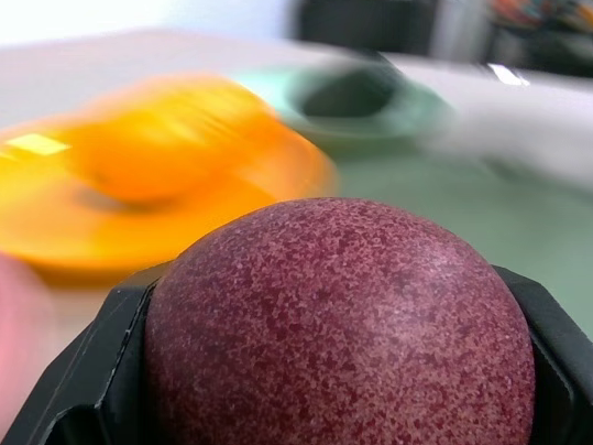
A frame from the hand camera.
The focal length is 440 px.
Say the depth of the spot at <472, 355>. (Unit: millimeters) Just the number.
60
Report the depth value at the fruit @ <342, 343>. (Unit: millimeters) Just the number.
57
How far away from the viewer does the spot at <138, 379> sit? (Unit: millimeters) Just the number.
65
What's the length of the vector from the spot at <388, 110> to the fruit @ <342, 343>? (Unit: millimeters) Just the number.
334
